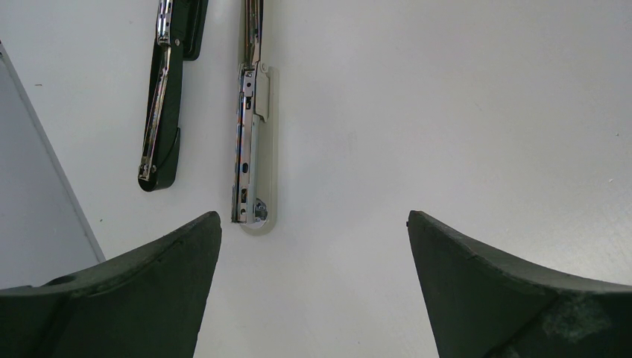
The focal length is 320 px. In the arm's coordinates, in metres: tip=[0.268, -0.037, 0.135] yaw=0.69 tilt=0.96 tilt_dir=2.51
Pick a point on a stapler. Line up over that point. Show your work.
Stapler: pixel (249, 148)
Where the gripper would land: (365, 207)
Error right in the picture ≈ -0.093 m
Error up in the picture ≈ 0.049 m
Picture right, in the arm's axes = (cos(yaw), sin(yaw)) = (cos(0.69), sin(0.69)) = (0.771, 0.637)
Picture up, in the arm's axes = (-sin(yaw), cos(yaw)) = (-0.637, 0.771)
Move = error right × picture right + error up × picture up = -0.093 × (0.771, 0.637) + 0.049 × (-0.637, 0.771) = (-0.103, -0.021) m
New position = tip + move = (0.268, -0.037) + (-0.103, -0.021) = (0.165, -0.058) m
Length of the move = √((-0.103)² + (-0.021)²) = 0.105 m
Lined up before moving (within 0.02 m)? 0.105 ≥ 0.02, so no
